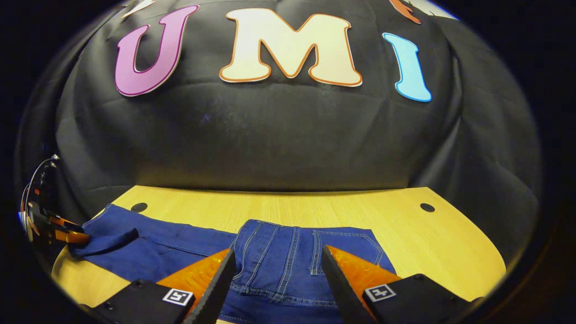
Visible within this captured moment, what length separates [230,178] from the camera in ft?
1.502

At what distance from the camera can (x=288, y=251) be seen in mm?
244

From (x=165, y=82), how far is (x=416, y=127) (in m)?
0.734

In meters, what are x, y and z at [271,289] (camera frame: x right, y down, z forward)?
(-0.019, 0.190, 0.174)

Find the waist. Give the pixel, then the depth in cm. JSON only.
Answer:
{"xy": [301, 259], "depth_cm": 23.1}

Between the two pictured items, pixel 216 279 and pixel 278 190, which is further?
pixel 278 190

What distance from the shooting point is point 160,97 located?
1.066 feet

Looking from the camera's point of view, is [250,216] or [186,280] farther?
[250,216]

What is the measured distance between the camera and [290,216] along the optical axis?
395mm

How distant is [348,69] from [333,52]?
0.065 metres

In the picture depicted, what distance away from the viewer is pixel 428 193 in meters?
0.517

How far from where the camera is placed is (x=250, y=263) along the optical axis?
0.709ft

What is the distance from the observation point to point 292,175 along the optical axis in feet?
1.554

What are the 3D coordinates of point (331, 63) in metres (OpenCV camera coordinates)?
(0.112, -0.283, 0.368)

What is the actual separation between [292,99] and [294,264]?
375mm

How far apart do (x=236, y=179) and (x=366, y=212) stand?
364 mm

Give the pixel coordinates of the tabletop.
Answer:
(450, 242)

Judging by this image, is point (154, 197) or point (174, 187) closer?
point (154, 197)

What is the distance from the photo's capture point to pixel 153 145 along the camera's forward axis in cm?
38.2
